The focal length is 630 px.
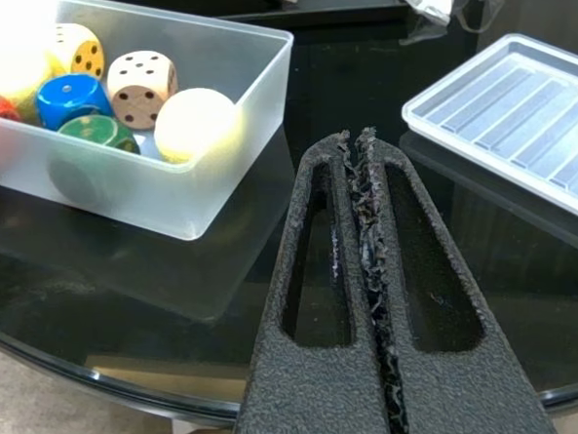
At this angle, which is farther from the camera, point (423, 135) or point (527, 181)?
point (423, 135)

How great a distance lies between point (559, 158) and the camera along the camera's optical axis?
1.592 feet

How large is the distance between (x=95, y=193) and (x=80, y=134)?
4.5cm

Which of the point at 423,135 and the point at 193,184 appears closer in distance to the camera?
the point at 193,184

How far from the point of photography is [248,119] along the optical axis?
0.436m

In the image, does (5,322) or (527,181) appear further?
(527,181)

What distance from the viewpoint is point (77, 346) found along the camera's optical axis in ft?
1.243

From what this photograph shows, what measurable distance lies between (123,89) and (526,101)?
1.083 ft

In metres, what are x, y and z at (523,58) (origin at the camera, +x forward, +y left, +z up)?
(0.580, -0.215, 0.146)

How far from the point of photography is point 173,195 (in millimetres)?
395

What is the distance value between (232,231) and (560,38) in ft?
1.307

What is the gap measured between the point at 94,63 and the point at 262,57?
0.157 metres

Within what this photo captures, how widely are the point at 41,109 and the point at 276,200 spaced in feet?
0.611

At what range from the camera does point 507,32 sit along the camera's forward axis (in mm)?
626

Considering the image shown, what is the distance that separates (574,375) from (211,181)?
9.52 inches

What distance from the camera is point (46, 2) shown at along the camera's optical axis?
545mm

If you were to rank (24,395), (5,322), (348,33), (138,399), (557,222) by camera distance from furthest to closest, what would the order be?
(24,395) > (348,33) > (557,222) > (5,322) > (138,399)

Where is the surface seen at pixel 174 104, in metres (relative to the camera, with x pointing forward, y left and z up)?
(0.447, 0.080, 0.079)

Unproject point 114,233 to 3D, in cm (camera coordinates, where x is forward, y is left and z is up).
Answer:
(44.2, 11.9, -1.0)

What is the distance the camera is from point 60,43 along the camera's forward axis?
0.522 m

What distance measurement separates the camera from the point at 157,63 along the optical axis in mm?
502

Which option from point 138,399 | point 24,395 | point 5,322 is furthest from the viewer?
point 24,395

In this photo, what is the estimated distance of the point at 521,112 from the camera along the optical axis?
1.727 ft
